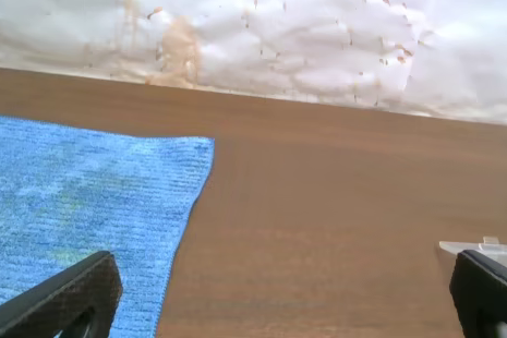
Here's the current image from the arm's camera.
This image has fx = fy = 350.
- Before grasping the blue cloth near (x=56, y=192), does the gripper need to go left?
A: Yes
B: No
- A
- Measured only along the gripper's pointing direction, how far away from the fingertips is the blue cloth?
A: 2 centimeters
B: 20 centimeters
C: 5 centimeters
D: 10 centimeters
- B
